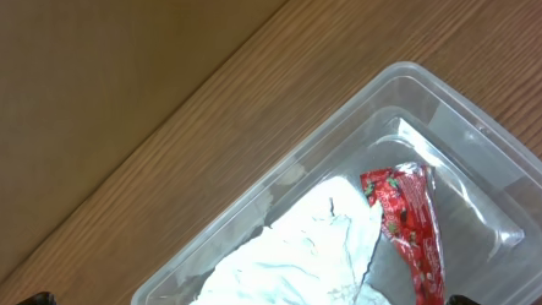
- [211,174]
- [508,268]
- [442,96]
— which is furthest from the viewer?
[211,174]

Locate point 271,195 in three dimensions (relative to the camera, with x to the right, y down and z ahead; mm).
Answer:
(-1, 46, 420)

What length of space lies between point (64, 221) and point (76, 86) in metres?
0.220

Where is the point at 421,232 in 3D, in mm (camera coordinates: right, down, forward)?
(134, 71, 359)

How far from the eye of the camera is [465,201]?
0.378 m

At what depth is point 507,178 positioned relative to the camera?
316 mm

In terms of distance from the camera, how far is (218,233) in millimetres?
335

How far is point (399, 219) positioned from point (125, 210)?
1.043 feet

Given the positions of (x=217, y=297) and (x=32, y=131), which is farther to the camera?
(x=217, y=297)

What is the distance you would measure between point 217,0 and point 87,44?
0.459 ft

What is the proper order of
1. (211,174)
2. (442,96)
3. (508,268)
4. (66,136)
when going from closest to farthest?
(442,96), (508,268), (66,136), (211,174)

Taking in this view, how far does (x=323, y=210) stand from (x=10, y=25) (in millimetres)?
312

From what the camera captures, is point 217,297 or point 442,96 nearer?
point 442,96

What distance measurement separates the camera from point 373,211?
381 mm

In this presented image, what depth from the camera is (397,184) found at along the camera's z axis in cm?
37.7

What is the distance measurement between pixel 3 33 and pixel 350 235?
0.334 meters

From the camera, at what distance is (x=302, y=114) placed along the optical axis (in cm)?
44.8

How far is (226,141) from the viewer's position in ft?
1.524

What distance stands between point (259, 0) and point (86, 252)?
36.9 cm

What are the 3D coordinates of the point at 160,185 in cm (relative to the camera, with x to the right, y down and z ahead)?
(-13.4, 4.0, 47.4)

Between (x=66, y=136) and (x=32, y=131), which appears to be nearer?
(x=32, y=131)

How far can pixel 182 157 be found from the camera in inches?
18.72

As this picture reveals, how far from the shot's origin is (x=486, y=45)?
41.4 centimetres
